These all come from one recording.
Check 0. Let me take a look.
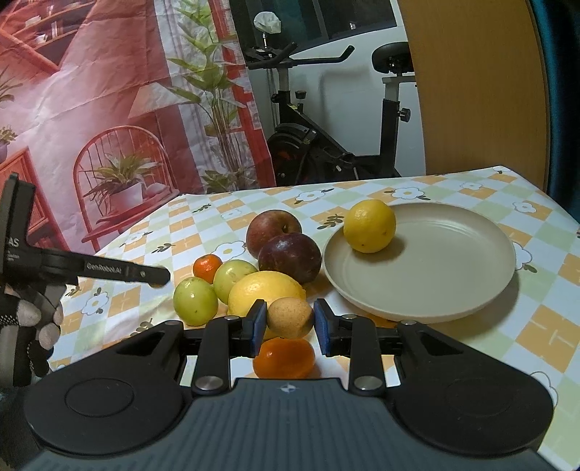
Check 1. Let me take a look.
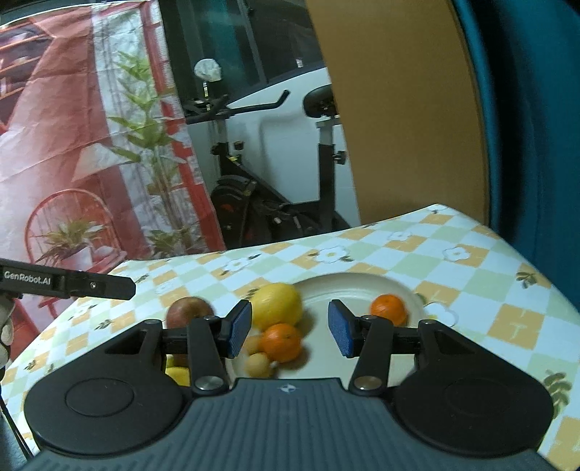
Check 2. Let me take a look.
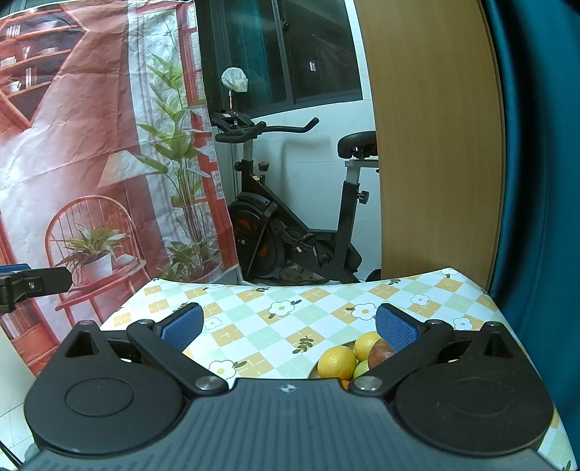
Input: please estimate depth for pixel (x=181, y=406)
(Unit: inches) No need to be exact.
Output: The camera is 2 inches from pixel (x=181, y=406).
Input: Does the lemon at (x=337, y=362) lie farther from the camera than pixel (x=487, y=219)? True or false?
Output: false
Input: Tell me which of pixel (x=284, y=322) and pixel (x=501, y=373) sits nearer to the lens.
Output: Pixel (x=501, y=373) is in front.
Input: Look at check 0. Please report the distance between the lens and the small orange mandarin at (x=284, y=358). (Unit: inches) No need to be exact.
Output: Approximately 6 inches.
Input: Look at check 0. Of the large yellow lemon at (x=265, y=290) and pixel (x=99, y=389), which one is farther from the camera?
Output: The large yellow lemon at (x=265, y=290) is further away.
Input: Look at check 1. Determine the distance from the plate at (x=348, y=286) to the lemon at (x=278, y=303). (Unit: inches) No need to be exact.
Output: It's about 4 inches.
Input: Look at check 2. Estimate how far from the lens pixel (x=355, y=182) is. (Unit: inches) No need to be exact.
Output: About 40 inches from the camera.
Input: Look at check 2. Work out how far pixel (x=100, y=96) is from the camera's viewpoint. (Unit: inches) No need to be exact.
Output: I'd estimate 30 inches.
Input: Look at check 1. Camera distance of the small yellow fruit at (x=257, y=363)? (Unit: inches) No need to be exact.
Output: 9 inches from the camera.
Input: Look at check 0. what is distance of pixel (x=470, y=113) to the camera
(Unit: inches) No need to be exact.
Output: Close to 17 inches.
